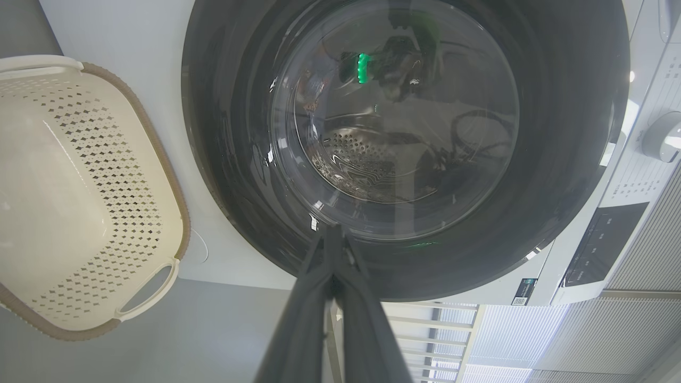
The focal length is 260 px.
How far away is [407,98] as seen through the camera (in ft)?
0.97

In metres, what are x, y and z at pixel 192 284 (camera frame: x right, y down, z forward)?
(-0.346, 0.232, 0.598)

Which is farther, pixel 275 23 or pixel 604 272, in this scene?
pixel 604 272

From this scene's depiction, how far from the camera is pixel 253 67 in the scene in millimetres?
275

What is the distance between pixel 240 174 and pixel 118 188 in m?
0.23

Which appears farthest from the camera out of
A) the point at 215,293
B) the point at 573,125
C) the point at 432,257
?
the point at 215,293

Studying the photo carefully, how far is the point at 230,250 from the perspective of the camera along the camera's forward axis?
461mm

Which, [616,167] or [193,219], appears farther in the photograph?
[193,219]

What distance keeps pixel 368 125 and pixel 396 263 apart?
0.20 metres

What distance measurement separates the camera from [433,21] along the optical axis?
0.26 m

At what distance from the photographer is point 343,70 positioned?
0.30 m

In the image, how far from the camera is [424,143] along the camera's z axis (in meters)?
0.32

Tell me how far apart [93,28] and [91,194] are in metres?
0.24

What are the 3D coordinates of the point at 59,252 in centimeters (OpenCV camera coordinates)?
(-40.2, 9.5, 34.8)

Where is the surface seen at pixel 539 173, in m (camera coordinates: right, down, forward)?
(0.218, -0.014, 0.278)

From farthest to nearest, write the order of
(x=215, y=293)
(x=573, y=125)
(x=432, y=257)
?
1. (x=215, y=293)
2. (x=432, y=257)
3. (x=573, y=125)

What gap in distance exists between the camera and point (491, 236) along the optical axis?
32.0cm

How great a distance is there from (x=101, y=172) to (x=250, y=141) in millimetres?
265

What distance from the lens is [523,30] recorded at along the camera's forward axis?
9.24 inches

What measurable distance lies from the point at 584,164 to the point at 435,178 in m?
0.15

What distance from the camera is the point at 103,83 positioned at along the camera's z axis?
297 millimetres

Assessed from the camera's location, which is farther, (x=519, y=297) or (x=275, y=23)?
(x=519, y=297)

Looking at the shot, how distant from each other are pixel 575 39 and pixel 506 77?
60 mm
